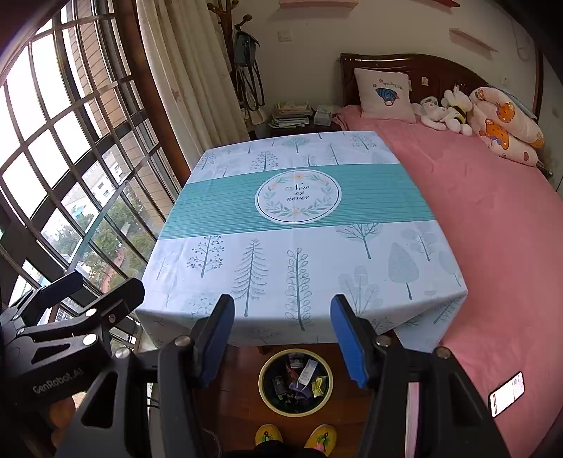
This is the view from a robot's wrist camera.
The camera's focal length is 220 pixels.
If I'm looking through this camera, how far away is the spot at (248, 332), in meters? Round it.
Approx. 0.37 m.

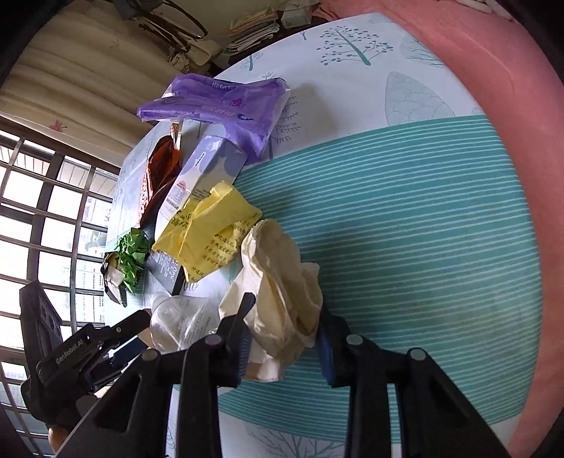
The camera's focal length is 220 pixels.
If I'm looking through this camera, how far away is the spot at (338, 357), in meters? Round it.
Approx. 0.07 m.

